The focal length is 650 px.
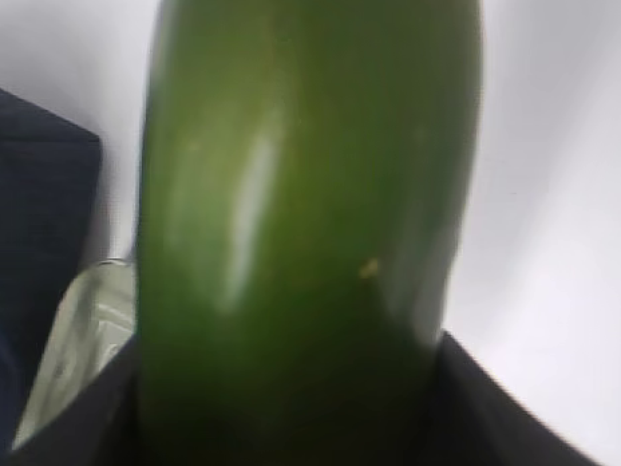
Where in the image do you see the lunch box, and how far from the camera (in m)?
(79, 339), 0.333 m

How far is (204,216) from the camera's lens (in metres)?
0.07

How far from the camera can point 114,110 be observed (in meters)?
0.39

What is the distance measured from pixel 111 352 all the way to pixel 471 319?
18.2cm

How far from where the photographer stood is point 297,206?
0.07m

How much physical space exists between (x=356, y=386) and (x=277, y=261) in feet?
0.07

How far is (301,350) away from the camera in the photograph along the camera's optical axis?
0.08 m

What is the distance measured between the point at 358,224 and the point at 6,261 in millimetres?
280

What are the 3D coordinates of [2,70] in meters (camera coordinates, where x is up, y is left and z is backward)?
(0.102, 0.193, -0.410)

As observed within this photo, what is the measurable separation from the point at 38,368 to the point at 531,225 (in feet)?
0.85

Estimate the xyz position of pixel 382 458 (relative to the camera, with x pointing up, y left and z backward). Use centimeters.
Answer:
(-3.1, -1.0, -9.2)

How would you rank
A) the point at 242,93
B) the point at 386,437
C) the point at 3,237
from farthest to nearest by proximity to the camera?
the point at 3,237
the point at 386,437
the point at 242,93

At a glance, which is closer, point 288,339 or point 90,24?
point 288,339

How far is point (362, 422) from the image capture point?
8.6 centimetres

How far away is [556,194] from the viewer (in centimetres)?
32.3

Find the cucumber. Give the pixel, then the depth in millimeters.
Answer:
(305,192), 72 millimeters

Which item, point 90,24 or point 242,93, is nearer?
point 242,93

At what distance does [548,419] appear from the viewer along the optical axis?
323 mm

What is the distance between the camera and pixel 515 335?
0.33 meters
